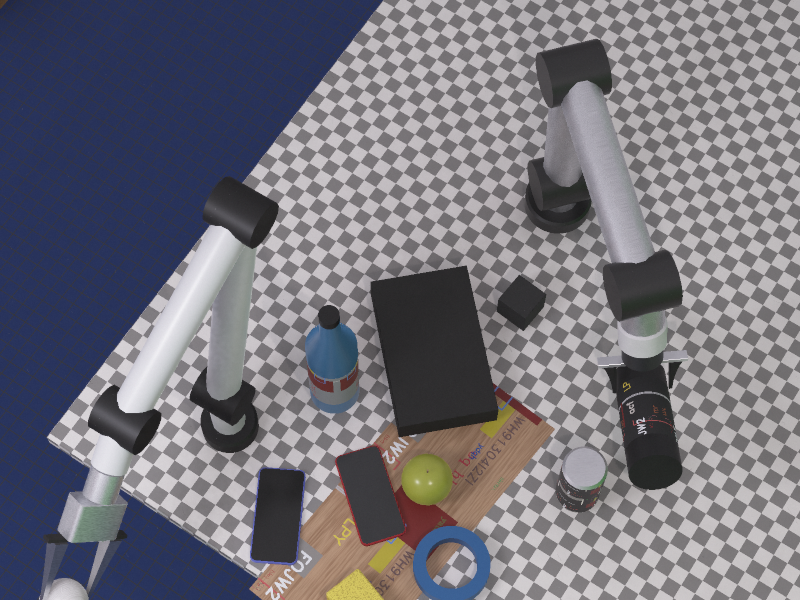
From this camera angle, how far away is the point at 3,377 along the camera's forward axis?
3.736 m

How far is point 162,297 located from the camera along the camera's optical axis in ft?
9.349

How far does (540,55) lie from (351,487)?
2.295 feet

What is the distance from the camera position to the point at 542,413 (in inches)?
109.35

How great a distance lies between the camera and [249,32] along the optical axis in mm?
4062

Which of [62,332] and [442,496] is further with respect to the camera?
[62,332]

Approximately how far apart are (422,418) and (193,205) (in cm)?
132.1

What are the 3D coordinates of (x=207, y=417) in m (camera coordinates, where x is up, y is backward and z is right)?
(-0.177, -2.735, -0.290)

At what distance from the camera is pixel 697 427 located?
2.770 meters

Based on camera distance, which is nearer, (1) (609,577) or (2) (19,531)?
(1) (609,577)

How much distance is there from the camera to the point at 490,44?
9.951 ft

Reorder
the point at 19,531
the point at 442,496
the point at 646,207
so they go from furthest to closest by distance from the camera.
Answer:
the point at 19,531 > the point at 646,207 > the point at 442,496

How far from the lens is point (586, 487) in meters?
2.606

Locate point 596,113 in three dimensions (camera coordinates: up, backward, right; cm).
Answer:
(26.1, -253.9, 27.5)

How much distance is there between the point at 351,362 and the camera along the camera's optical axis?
8.579 feet

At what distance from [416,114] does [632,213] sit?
58.8cm

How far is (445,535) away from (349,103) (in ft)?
2.474

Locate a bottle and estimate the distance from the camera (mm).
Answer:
[648, 428], 2565 mm
